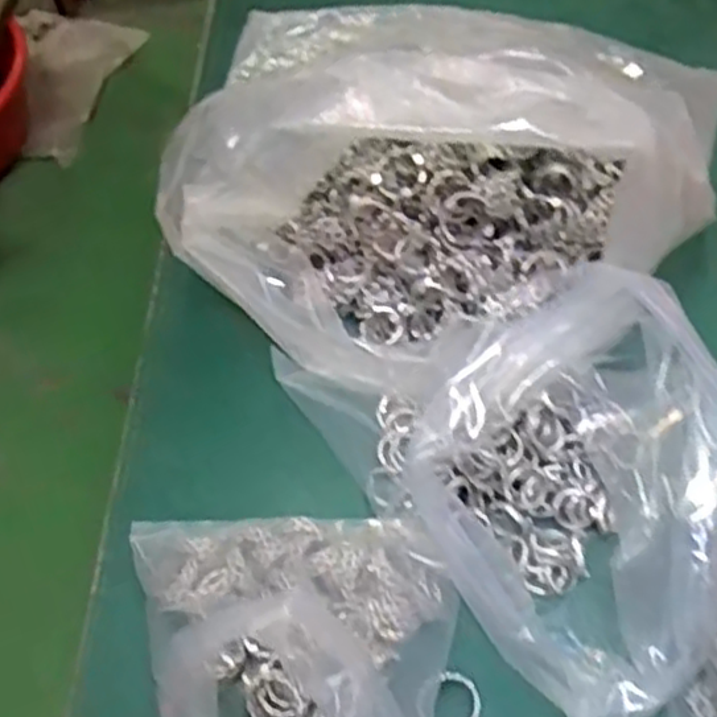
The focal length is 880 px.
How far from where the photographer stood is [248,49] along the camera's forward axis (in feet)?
1.773

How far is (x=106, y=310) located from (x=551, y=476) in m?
1.191

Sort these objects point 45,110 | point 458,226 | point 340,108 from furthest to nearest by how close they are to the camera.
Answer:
1. point 45,110
2. point 458,226
3. point 340,108

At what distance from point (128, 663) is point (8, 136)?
1.092m

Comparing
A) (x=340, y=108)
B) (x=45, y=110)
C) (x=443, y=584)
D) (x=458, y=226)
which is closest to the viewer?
(x=340, y=108)

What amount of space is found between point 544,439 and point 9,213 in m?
1.191

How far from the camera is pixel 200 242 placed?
1.324ft

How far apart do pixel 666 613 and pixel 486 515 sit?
8.8 cm

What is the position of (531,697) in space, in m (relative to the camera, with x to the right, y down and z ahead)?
(0.069, 0.135, 0.355)

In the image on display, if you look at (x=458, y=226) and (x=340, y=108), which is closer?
(x=340, y=108)

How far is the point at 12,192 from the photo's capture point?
134.9 cm

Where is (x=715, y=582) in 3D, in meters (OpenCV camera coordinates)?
(0.125, 0.079, 0.314)

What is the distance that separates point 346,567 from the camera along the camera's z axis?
362mm

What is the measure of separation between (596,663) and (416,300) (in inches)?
7.06

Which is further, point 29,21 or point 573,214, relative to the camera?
point 29,21

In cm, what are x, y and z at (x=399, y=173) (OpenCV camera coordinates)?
(2.1, -9.6, 46.0)

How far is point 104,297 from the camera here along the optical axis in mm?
1454

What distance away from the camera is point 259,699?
0.345 meters

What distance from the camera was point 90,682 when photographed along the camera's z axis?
0.364 metres

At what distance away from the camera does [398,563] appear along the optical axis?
36.3cm

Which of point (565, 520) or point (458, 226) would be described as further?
point (458, 226)

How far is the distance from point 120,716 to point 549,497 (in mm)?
201

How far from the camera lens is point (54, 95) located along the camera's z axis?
1.326m
